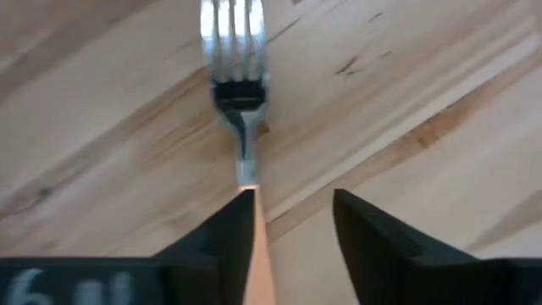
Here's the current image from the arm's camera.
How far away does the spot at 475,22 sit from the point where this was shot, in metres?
approx. 0.15 m
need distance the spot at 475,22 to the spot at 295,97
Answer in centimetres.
approx. 11 cm
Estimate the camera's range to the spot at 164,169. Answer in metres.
approx. 0.14 m
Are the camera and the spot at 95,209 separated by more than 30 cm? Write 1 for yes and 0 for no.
0
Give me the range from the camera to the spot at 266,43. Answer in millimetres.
approx. 132 mm
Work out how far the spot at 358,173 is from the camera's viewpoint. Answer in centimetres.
approx. 16 cm
